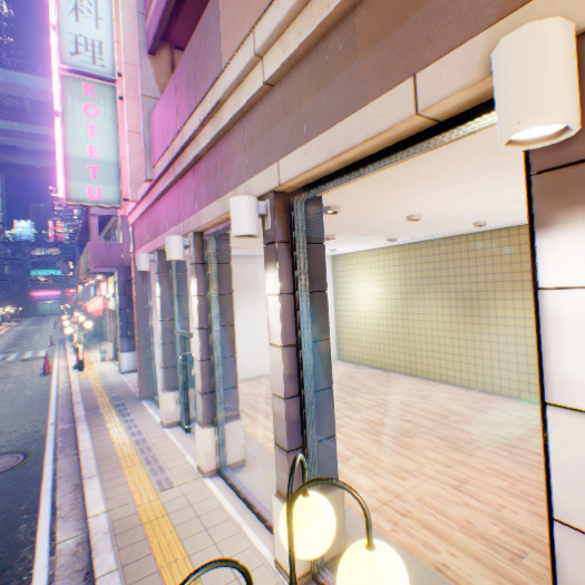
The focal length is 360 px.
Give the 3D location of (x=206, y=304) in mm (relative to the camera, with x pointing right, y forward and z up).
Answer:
(-1499, 6423, -200)

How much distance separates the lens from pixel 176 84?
590 centimetres

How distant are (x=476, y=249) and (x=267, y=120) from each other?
307 inches

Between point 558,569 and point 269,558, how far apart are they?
354 centimetres

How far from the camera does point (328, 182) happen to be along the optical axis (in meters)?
3.34

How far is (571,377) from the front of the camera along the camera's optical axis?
161 cm

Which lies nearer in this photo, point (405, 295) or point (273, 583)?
point (273, 583)

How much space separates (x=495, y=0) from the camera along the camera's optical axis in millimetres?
1739

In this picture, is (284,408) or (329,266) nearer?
(284,408)

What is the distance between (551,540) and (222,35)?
5472 millimetres

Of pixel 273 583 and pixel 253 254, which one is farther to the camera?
pixel 253 254

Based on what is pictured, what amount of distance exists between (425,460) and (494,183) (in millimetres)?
4750

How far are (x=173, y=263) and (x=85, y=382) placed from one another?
8198 mm

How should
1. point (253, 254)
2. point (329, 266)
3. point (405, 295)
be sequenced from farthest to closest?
point (329, 266) > point (253, 254) > point (405, 295)

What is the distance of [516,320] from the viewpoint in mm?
8722

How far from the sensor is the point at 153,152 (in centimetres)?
758

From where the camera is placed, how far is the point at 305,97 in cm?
321

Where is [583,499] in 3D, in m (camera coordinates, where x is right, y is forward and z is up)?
(1.35, 1.61, -0.95)

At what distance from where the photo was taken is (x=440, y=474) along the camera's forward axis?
5809 millimetres

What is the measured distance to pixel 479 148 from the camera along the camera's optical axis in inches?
127

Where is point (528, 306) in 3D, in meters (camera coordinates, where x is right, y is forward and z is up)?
(5.82, 8.45, -0.34)

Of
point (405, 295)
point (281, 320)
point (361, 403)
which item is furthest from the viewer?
point (405, 295)

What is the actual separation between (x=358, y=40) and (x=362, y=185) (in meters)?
1.87
